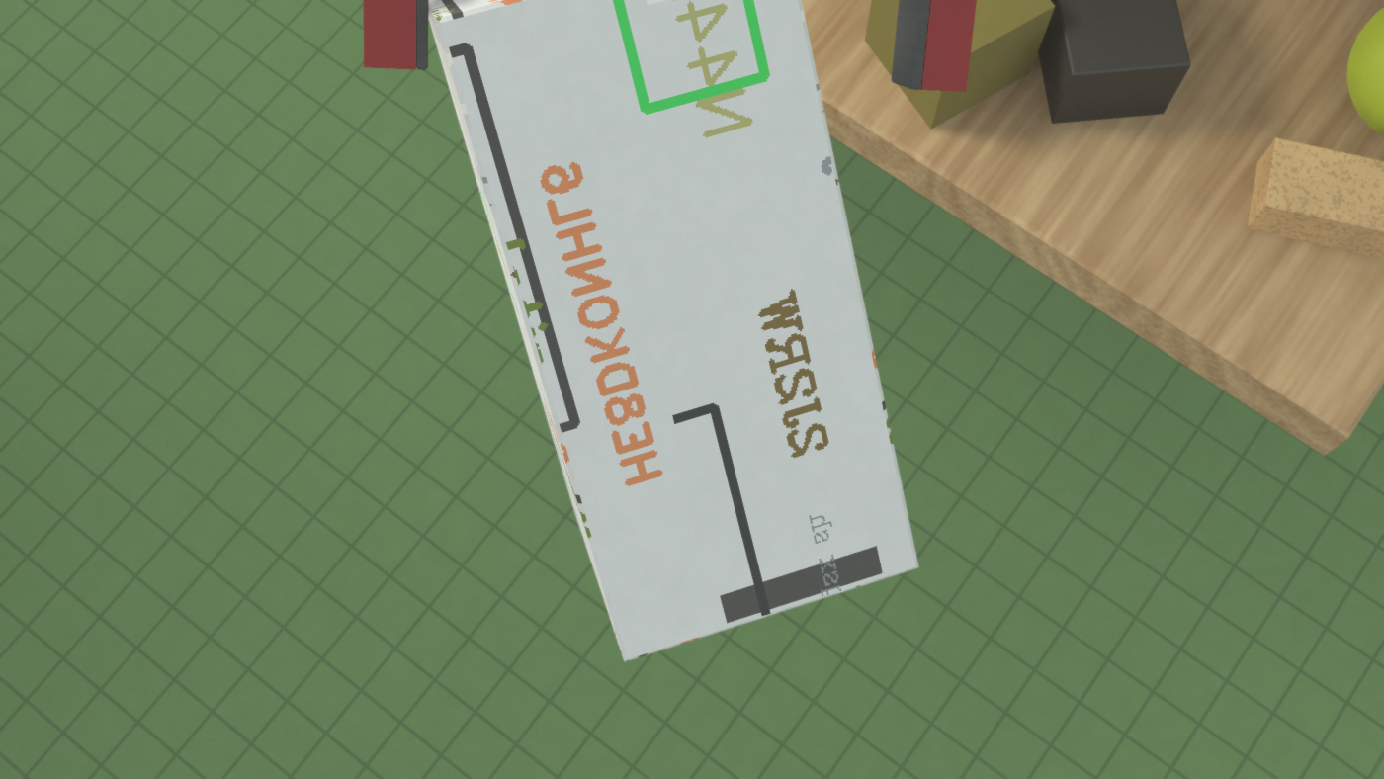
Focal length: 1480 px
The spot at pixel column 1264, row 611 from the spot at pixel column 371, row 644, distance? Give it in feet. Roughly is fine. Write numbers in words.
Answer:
Three feet
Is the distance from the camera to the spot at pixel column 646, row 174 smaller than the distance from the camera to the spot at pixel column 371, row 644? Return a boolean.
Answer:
True
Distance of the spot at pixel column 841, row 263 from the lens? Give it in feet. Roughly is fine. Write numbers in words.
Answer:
One foot
